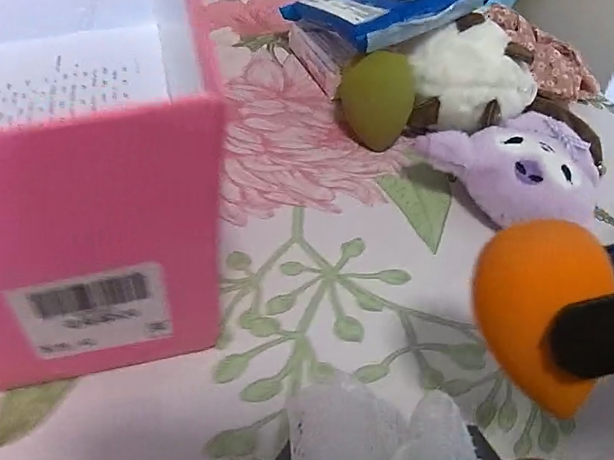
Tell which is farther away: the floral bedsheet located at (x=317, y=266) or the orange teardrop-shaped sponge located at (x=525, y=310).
the floral bedsheet
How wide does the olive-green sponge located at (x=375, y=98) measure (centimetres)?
about 4.3 cm
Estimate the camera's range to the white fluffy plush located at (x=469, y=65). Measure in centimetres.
about 28.4 cm
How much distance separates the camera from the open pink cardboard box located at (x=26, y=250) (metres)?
about 0.130 m
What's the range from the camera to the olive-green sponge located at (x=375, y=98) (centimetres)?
about 28.3 cm
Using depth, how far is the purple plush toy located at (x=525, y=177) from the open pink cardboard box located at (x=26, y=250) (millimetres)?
about 222 mm
